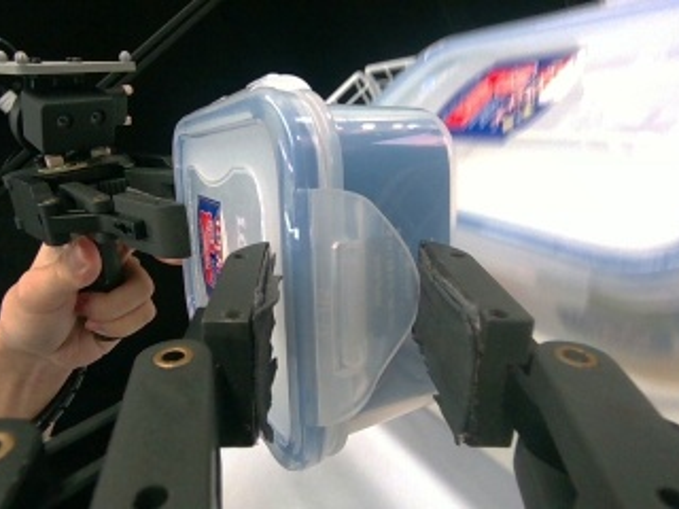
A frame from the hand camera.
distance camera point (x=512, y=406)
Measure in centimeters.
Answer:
7.5 cm.
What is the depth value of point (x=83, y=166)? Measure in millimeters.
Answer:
241 mm.
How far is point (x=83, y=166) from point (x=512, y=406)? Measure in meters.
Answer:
0.246 m.
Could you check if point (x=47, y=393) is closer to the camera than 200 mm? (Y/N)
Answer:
N.
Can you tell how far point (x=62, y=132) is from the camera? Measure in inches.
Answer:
9.2 in.
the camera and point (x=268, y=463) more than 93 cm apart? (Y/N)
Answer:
N.
